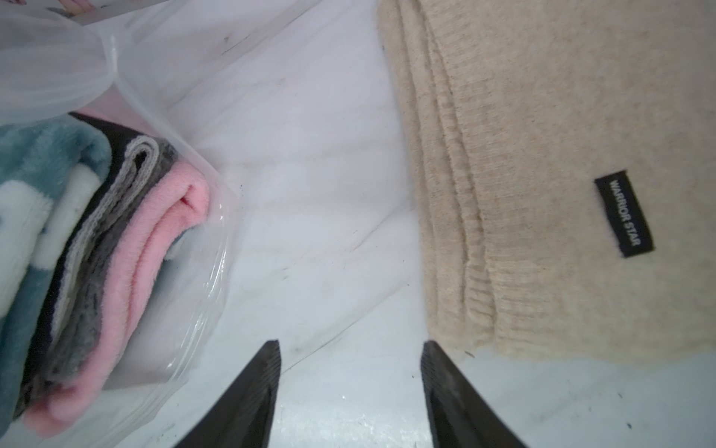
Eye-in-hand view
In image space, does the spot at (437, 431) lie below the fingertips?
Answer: yes
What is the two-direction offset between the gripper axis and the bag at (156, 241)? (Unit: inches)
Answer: 7.0 inches left, 1.3 inches down
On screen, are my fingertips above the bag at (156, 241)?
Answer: no
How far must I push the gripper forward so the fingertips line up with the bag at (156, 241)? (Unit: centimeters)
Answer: 12.9 centimeters
